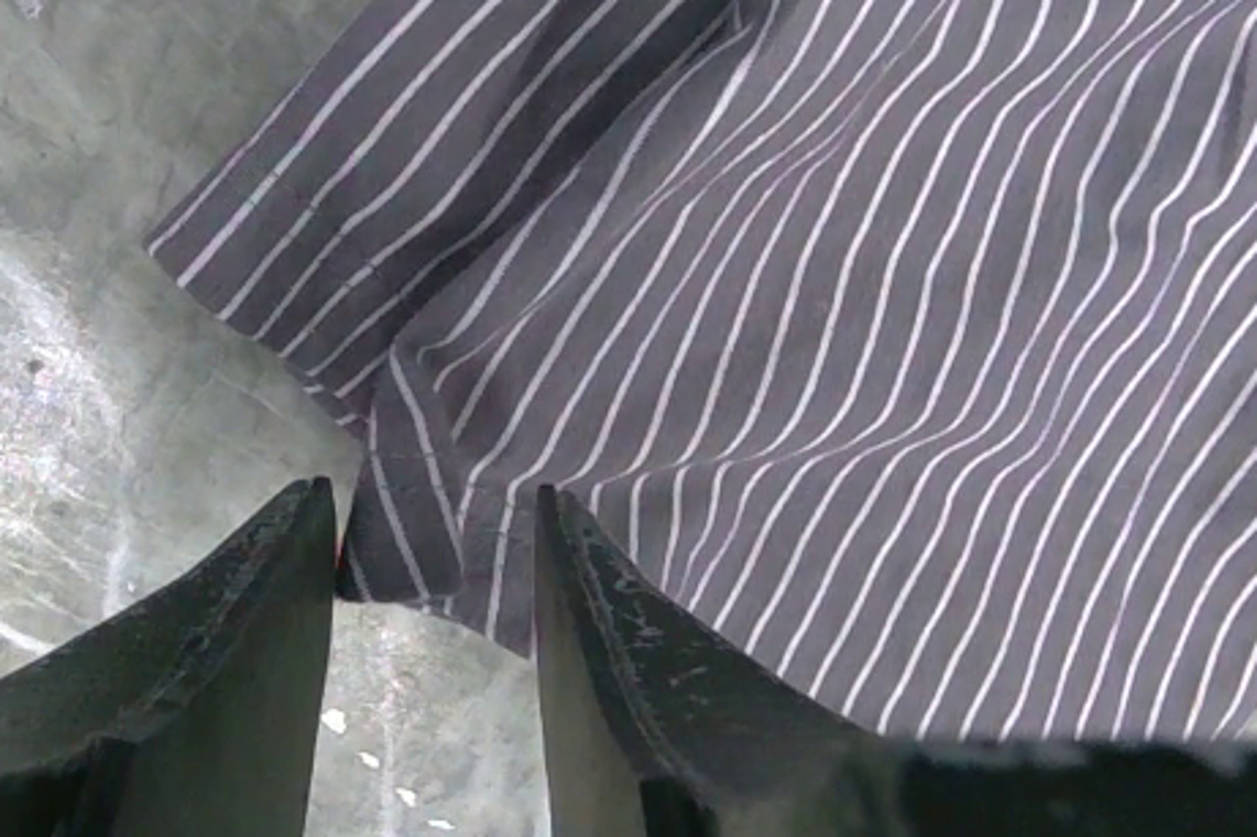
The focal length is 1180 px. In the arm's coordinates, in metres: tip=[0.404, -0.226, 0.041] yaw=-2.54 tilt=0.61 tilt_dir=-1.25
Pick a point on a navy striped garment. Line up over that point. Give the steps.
Navy striped garment: at (922, 189)
Spot straight below the gripper: (410, 445)
Error right in the image ~ 0.075 m
Error up in the image ~ 0.036 m
Image right, in the arm's axes = (cos(yaw), sin(yaw)) = (cos(-2.54), sin(-2.54)) = (-0.824, -0.566)
Image up, in the arm's axes = (-sin(yaw), cos(yaw)) = (0.566, -0.824)
Move = error right * image right + error up * image up = 0.075 * (-0.824, -0.566) + 0.036 * (0.566, -0.824) = (-0.041, -0.072) m
New position = tip + move = (0.404, -0.226) + (-0.041, -0.072) = (0.363, -0.298) m
Distance to move = sqrt((-0.041)**2 + (-0.072)**2) = 0.083 m
Already lined up (within 0.02 m)? 0.083 >= 0.02, so no
